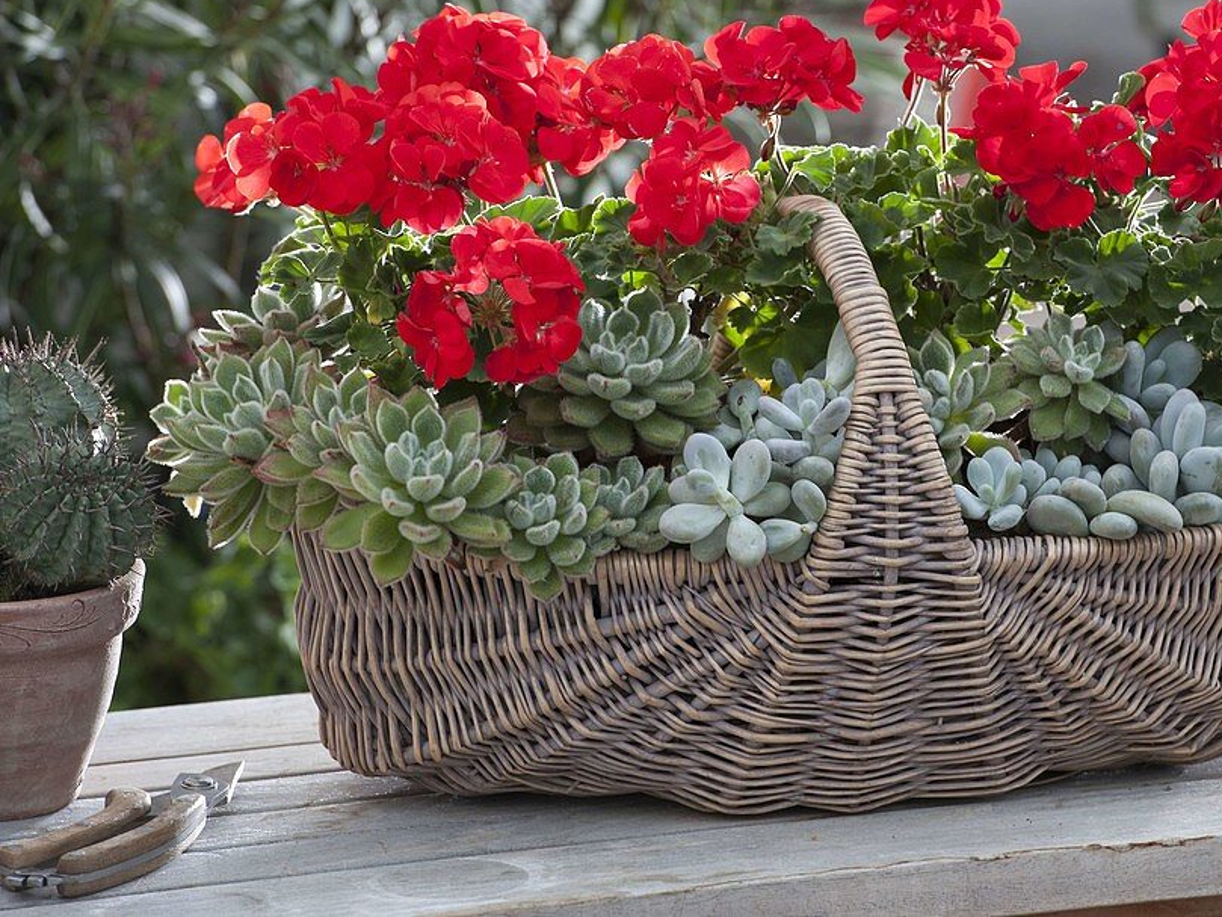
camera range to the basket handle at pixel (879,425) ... 1.4 m
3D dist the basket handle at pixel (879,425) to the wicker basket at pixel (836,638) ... 0.1 m
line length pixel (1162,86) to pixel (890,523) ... 0.3 m
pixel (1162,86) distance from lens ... 1.4 m
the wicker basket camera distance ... 1.4 m
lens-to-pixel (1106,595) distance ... 1.4 m
